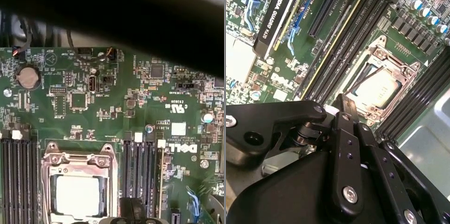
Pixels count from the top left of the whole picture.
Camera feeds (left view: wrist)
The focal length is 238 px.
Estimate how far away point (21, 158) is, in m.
0.24
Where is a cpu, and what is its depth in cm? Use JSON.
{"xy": [77, 196], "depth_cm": 23.1}
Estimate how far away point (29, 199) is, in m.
0.24
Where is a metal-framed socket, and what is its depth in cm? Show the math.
Pixel: (49, 166)
Edges: (41, 186), (118, 186)
Apparent size = 118 - 41 = 77 px
Physical size ≈ 7.7 cm
Depth = focal length × physical size / apparent size = 238 × 7.7 / 77 = 23.8 cm
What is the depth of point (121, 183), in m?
0.23
